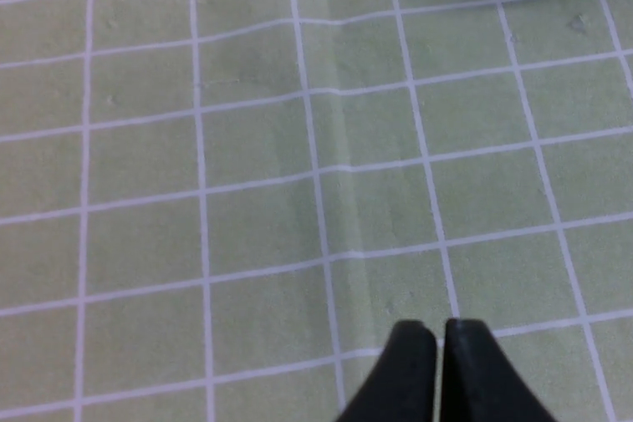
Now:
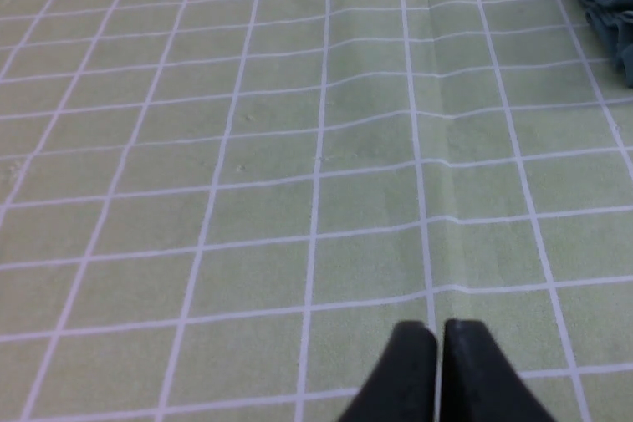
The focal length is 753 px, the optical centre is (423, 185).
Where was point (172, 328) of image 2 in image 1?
[73, 309]
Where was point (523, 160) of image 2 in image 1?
[416, 84]
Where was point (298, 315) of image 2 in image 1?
[197, 289]
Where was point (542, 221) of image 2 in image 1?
[434, 166]
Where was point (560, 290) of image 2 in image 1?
[451, 249]
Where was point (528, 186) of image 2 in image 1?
[420, 120]
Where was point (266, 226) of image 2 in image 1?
[151, 179]
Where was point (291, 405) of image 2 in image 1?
[202, 390]
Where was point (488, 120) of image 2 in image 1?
[379, 28]
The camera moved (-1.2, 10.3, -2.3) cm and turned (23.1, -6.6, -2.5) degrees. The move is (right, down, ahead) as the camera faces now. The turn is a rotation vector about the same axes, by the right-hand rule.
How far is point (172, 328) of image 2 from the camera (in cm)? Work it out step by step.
In image 1: (73, 309)
Lens distortion: small
With the camera's turn undone = (73, 309) rotated by (-23.1, 6.6, 2.5) degrees = (116, 631)
Disparity in y = 631 − 328 = 303 px
Pixels from centre = 631 − 185 = 446 px
Depth = (focal length × move down − pixels from centre × move ahead) / disparity = (753 × 10.3 − 446 × (-2.3)) / 303 = (7755.9 − (-1025.8)) / 303 = 8781.7 / 303 = 29.0 cm
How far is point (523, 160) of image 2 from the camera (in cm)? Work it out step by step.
In image 1: (416, 84)
Lens distortion: small
With the camera's turn undone = (416, 84) rotated by (-23.1, 6.6, 2.5) degrees = (503, 396)
Disparity in y = 396 − 160 = 236 px
Pixels from centre = 396 − 185 = 211 px
Depth = (focal length × move down − pixels from centre × move ahead) / disparity = (753 × 10.3 − 211 × (-2.3)) / 236 = (7755.9 − (-485.3)) / 236 = 8241.2 / 236 = 34.9 cm
